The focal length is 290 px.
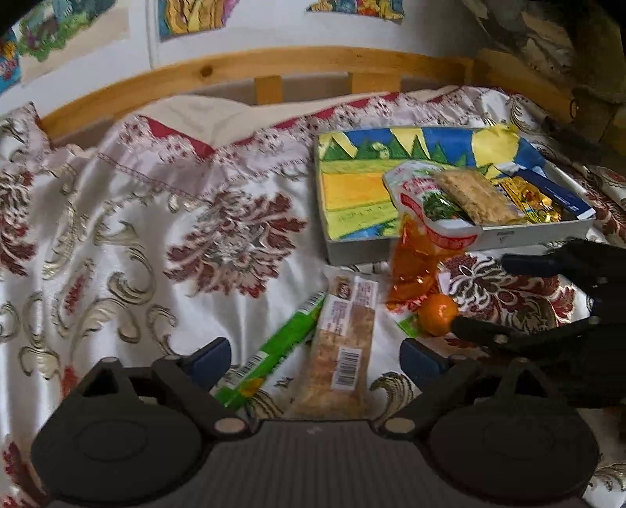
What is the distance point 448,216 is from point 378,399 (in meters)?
0.193

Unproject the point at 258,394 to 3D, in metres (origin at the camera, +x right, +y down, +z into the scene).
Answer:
(-0.038, 0.082, 0.178)

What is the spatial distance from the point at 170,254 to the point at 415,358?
277 mm

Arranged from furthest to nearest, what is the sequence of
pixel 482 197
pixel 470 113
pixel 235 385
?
pixel 470 113, pixel 482 197, pixel 235 385

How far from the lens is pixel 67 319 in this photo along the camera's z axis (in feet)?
0.584

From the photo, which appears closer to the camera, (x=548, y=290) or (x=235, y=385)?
(x=235, y=385)

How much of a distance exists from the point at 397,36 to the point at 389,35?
2.3 centimetres

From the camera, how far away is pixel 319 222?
312 mm

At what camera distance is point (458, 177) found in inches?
11.52

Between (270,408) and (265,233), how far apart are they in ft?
0.572

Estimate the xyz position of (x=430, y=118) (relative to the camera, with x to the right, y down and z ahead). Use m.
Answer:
(0.206, -0.277, 0.443)

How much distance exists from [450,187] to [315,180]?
0.177m

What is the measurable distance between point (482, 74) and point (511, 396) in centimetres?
79.0

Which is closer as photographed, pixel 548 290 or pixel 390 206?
pixel 548 290

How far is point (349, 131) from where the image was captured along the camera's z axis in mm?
421

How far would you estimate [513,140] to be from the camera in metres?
0.377

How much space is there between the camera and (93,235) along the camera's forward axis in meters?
0.241

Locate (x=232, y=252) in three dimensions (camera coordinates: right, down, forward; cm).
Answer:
(-8.2, -1.9, 27.8)

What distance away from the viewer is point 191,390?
0.239 feet

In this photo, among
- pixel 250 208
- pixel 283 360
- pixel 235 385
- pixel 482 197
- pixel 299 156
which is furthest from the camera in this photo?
pixel 299 156

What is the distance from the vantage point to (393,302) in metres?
0.247

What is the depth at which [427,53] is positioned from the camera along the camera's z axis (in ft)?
1.738

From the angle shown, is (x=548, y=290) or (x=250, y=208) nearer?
(x=548, y=290)
